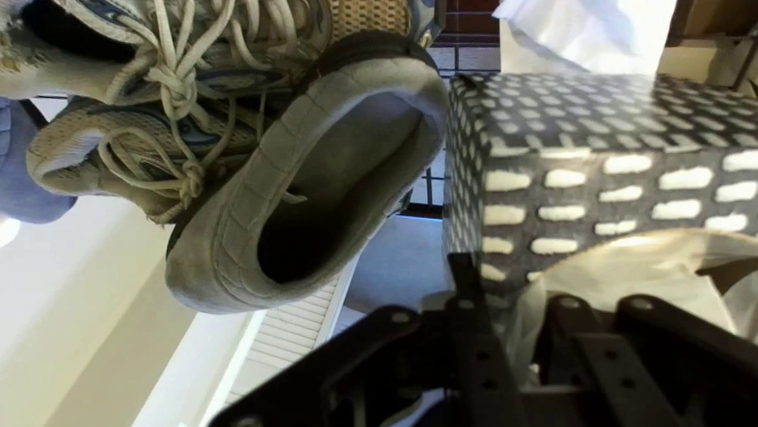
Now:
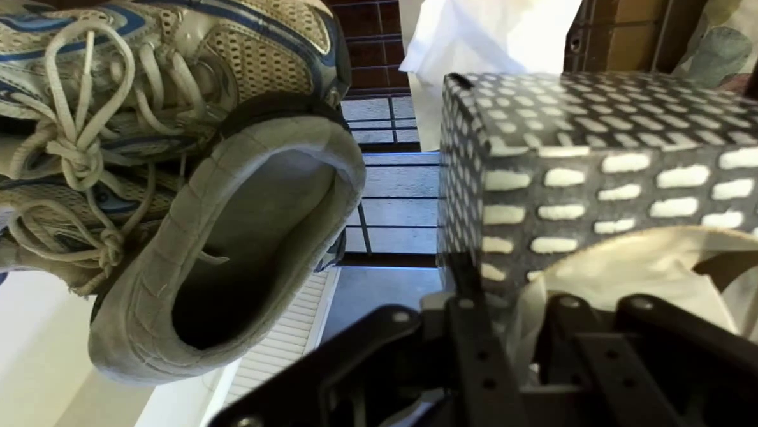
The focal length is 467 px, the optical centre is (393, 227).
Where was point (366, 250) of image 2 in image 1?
[427, 202]
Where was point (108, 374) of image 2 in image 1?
[183, 300]
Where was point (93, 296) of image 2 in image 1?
[171, 225]
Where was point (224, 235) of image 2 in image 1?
[305, 174]
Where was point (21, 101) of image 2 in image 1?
[127, 25]
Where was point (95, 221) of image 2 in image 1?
[178, 152]
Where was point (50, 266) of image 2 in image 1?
[128, 193]
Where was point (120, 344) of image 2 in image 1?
[201, 272]
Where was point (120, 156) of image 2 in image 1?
[208, 88]
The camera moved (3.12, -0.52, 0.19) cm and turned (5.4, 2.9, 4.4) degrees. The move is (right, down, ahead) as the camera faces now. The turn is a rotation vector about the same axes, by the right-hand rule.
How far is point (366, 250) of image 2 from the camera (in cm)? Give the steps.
In image 1: (427, 202)
Lens distortion: small
Without the rotation = (427, 202) rotated by (-5.4, -2.9, -4.4) degrees = (403, 244)
Disparity in x = 403 − 366 = 37 px
Pixels from centre = 403 − 393 = 10 px
Depth = (focal length × move right − pixels from centre × move ahead) / disparity = (467 × 3.12 − 10 × 0.19) / 37 = (1457.04 − 1.9) / 37 = 1455.14 / 37 = 39.3 cm
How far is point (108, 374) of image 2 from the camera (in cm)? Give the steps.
In image 1: (183, 300)
Lens distortion: small
Without the rotation = (183, 300) rotated by (-5.4, -2.9, -4.4) degrees = (157, 366)
Disparity in x = 157 − 108 = 49 px
Pixels from centre = 157 − 393 = -236 px
Depth = (focal length × move right − pixels from centre × move ahead) / disparity = (467 × 3.12 − (-236) × 0.19) / 49 = (1457.04 − (-44.84)) / 49 = 1501.88 / 49 = 30.7 cm
